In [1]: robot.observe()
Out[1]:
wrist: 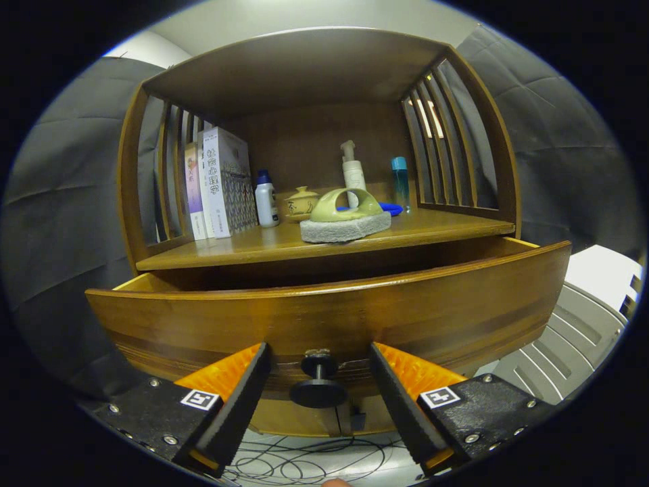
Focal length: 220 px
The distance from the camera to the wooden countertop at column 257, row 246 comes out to 10 inches.
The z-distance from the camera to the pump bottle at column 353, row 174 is 19 inches.
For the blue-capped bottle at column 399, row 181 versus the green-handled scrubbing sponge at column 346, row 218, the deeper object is the blue-capped bottle.
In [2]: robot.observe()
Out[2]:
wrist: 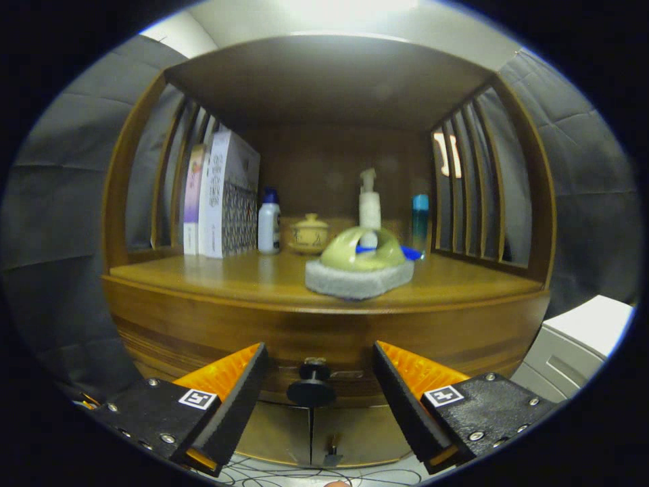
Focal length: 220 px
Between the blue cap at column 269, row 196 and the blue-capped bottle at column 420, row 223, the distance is 12 inches.
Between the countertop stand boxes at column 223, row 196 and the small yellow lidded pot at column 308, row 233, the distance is 7 inches.
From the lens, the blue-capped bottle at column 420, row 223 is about 17 inches away.
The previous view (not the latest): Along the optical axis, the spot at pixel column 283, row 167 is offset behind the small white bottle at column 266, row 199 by 5 inches.
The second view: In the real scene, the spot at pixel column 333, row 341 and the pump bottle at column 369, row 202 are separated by 14 inches, point to point.
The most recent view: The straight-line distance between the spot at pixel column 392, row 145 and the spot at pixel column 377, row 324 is 21 inches.
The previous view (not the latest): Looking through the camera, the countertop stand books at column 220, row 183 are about 14 inches away.
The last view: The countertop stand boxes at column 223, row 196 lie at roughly 13 inches from the camera.
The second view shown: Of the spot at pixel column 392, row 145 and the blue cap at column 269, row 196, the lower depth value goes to the blue cap at column 269, row 196.
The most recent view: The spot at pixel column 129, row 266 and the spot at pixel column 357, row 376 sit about 12 inches from each other.
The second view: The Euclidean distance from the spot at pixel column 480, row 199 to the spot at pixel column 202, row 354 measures 18 inches.
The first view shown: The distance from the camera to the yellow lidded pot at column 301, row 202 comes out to 17 inches.
